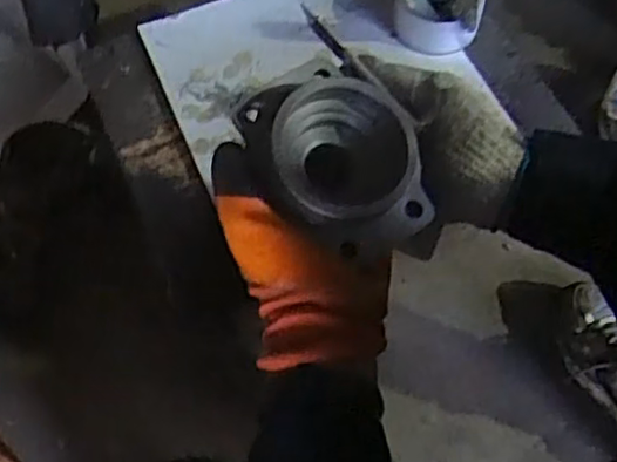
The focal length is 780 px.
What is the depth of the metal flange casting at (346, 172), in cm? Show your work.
Opposite edges: (317, 70), (389, 250)
Actual span ≈ 11.3 cm
Span in pixels = sqrt((389 - 317)^2 + (250 - 70)^2) = 194 px
Distance from the camera = focal length * actual span / span in pixels = 780 * 11.3 / 194 = 45.4 cm
